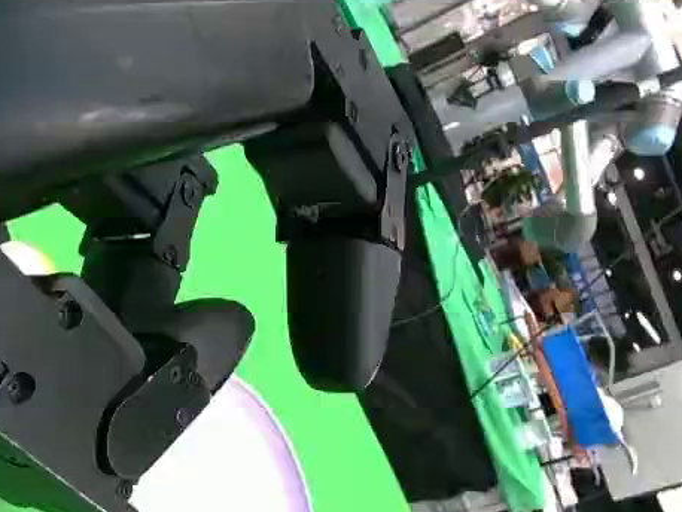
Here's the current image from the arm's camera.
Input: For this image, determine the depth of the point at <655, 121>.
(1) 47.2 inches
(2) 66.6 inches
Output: 2
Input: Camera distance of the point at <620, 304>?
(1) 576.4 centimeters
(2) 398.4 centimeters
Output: 1
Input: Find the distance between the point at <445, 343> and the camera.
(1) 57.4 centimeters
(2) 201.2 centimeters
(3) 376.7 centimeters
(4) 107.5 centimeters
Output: 4
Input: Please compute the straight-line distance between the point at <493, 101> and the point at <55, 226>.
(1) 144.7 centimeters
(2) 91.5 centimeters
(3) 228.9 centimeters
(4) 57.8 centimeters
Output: 1
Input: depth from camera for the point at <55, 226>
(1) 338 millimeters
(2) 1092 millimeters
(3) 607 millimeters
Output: 1
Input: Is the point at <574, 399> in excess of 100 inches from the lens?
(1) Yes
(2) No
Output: 2
